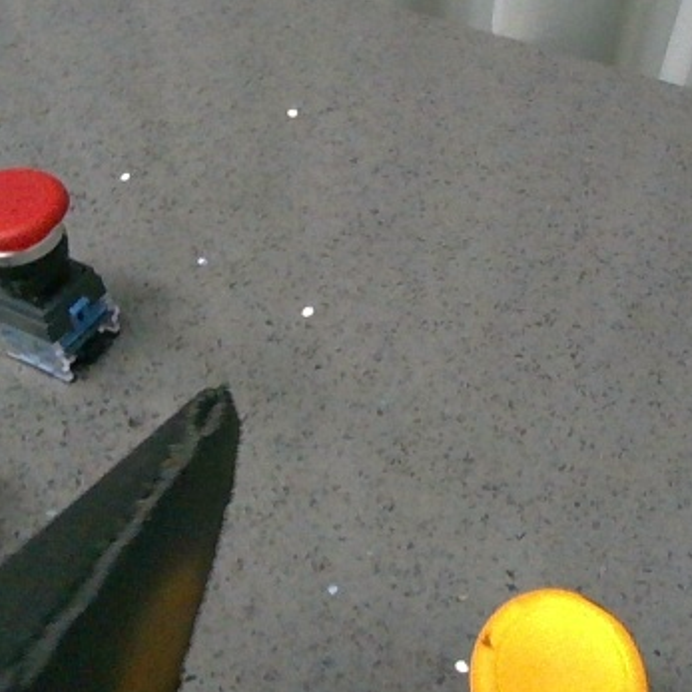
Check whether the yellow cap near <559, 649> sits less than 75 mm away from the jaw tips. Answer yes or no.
No
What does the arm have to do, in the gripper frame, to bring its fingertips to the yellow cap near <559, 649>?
17 mm right, 99 mm down, 29 mm forward
